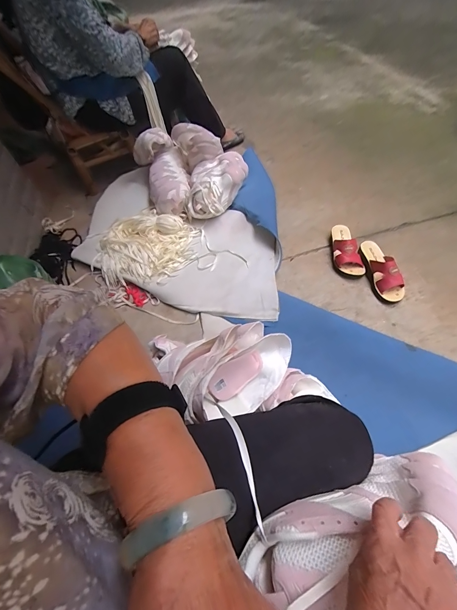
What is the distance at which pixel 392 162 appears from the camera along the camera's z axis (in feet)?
4.127

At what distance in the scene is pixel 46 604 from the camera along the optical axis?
0.145m

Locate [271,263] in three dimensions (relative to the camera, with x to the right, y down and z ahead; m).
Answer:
(0.139, -0.134, 0.975)

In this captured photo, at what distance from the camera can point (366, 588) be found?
0.216m

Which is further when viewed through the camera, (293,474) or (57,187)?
(57,187)

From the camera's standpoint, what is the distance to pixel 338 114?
1542 millimetres

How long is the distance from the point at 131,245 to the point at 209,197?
1.063 ft

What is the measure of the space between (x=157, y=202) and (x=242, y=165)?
348 millimetres

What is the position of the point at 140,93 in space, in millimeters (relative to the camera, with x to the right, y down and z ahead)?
(-310, -741, 1044)

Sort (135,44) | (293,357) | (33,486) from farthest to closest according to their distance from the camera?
(135,44) → (293,357) → (33,486)

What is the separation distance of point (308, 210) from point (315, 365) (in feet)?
2.064

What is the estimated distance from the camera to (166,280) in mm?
994

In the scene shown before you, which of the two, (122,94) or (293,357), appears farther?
(122,94)

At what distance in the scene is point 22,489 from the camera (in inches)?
6.37

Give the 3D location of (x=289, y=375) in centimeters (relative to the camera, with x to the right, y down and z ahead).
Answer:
(13.1, 15.1, 64.1)

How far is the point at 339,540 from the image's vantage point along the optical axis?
0.280 meters

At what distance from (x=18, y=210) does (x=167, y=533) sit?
1.253 m

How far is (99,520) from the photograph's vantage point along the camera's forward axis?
203mm

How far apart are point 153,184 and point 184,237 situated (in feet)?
0.775

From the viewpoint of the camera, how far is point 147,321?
0.960m

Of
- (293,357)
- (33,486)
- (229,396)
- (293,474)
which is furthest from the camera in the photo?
(293,357)

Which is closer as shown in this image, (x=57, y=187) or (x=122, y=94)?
(x=122, y=94)

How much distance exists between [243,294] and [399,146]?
3.428ft
